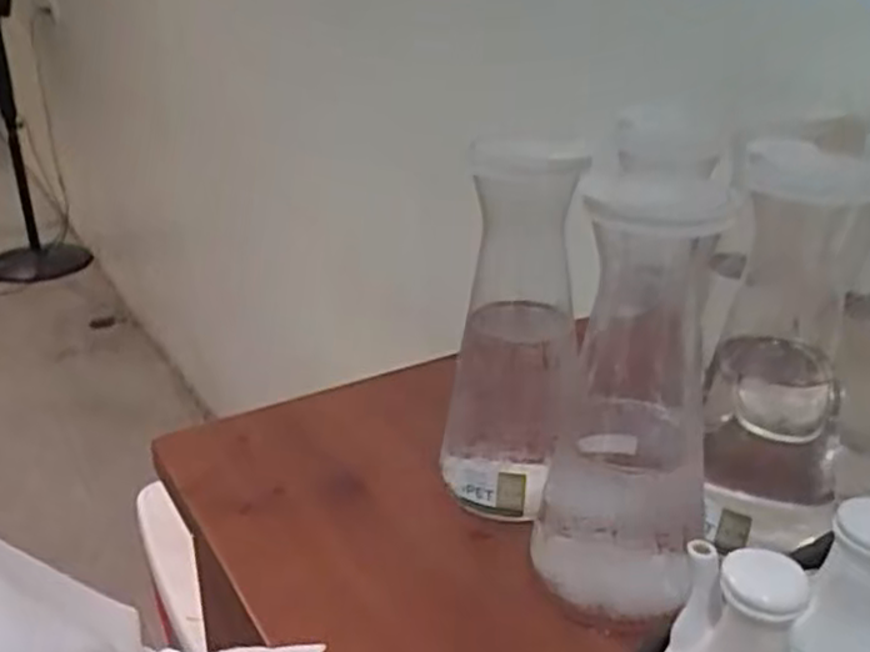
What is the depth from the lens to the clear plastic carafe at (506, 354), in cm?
55.5
